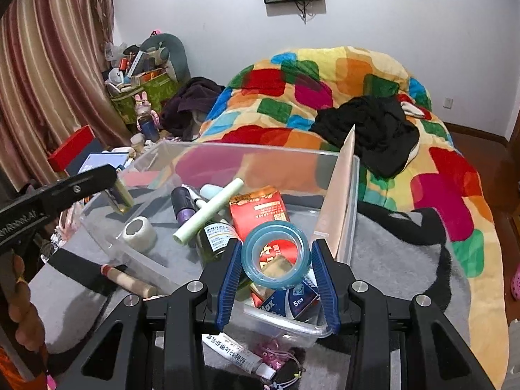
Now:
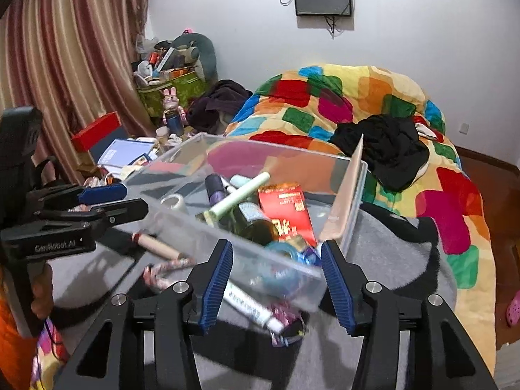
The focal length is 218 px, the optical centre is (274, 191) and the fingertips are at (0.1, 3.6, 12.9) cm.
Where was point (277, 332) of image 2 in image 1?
[269, 378]
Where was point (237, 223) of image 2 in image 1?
[203, 249]
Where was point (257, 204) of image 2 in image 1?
[229, 220]
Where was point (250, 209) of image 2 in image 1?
[218, 232]
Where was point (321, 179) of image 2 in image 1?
[304, 178]
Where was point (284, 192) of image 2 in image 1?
[261, 202]
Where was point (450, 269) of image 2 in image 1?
[461, 268]
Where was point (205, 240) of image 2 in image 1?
[171, 275]
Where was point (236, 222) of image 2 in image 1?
[203, 249]
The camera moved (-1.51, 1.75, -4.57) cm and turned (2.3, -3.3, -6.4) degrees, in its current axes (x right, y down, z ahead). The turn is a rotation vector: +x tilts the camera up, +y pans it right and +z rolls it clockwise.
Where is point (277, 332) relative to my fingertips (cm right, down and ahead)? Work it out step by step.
Match in image 1: (269, 378)
Lens distortion: too large to triangulate
Depth ≈ 15.0 cm
Right of the camera ≈ 0.3 cm
Down from the camera ≈ 11.4 cm
Offset = (right, down, depth) - fingertips = (0.3, 11.4, 15.0) - (0.1, 3.6, 12.9) = (0.2, 7.8, 2.1) cm
Is that point where the fingertips would close? no
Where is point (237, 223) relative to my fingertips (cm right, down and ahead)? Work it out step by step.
Match in image 1: (203, 249)
Lens distortion: too large to triangulate
Depth ≈ 21.1 cm
Right of the camera = (x - centre x) * depth / focal length = (237 - 274) * 21.1 / 218 = -3.6 cm
Down from the camera = (y - centre y) * depth / focal length = (223 - 191) * 21.1 / 218 = 3.1 cm
Offset = (right, down, depth) - fingertips = (-3.6, 3.1, 21.1) - (0.1, 3.6, 12.9) = (-3.7, -0.5, 8.2) cm
Is that point where the fingertips would close? no
